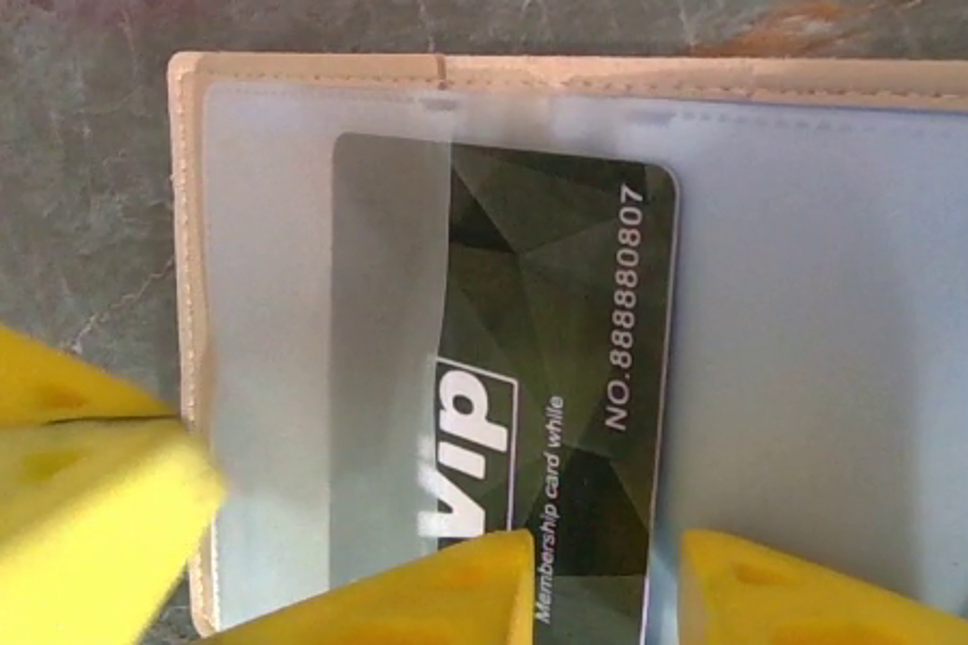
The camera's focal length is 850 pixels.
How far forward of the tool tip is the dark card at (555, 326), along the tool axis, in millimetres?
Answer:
18
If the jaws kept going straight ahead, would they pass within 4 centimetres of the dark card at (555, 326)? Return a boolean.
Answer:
true
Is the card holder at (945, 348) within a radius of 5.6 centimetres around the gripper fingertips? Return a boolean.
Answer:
true
